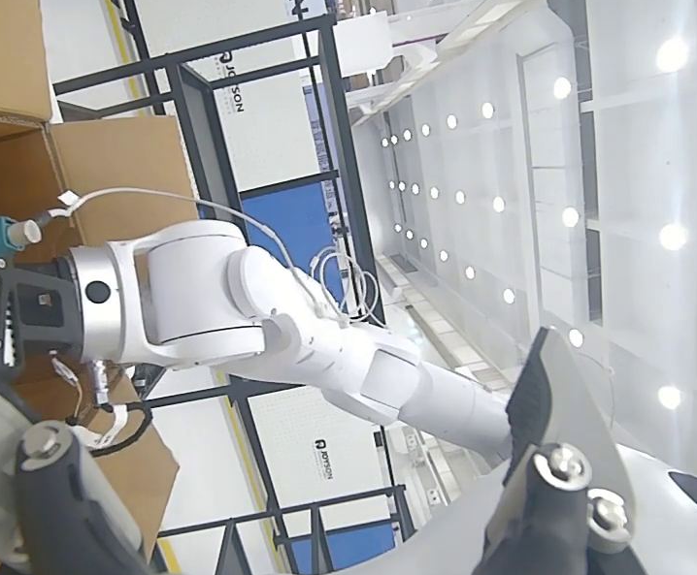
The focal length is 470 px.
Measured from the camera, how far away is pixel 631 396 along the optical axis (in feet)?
18.75

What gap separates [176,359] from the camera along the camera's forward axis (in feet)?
0.94

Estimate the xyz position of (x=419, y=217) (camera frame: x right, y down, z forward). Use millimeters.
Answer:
(1154, -1132, 7773)

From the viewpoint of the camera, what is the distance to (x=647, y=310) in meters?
5.38

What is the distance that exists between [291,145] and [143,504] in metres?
2.91

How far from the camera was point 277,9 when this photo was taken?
9.318ft

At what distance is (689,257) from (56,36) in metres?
5.64

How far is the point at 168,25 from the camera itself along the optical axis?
109.43 inches

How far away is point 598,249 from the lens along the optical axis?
5.95 meters

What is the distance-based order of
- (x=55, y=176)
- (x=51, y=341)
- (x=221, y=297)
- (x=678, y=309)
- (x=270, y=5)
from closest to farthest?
(x=51, y=341)
(x=221, y=297)
(x=55, y=176)
(x=270, y=5)
(x=678, y=309)

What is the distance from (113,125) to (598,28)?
250.07 inches

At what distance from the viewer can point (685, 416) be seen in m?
5.08

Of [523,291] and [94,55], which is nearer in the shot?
[94,55]

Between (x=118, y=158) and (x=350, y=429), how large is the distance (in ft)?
10.80

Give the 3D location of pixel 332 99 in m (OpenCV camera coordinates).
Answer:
(-0.035, -0.407, 1.025)

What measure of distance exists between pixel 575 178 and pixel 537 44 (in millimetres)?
1720

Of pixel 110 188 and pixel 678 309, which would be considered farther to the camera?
pixel 678 309

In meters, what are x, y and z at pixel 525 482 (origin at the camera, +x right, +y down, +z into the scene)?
(0.029, 0.032, 0.077)

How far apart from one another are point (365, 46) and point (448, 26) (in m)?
1.12

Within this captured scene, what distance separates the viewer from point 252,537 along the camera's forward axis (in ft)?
10.35

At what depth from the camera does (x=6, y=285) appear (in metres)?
0.19

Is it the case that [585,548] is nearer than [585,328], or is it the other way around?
[585,548]

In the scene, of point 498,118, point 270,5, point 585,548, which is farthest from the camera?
point 498,118
